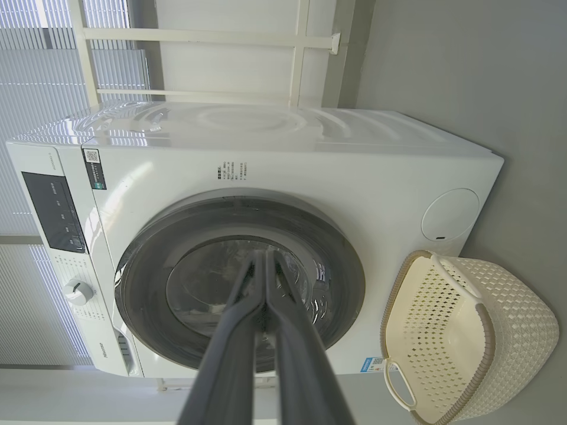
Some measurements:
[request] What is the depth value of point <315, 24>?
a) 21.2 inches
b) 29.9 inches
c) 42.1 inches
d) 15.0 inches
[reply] c
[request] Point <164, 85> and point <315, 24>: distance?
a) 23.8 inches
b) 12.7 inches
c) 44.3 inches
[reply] a
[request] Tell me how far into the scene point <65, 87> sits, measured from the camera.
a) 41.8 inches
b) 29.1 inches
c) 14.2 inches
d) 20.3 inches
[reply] a
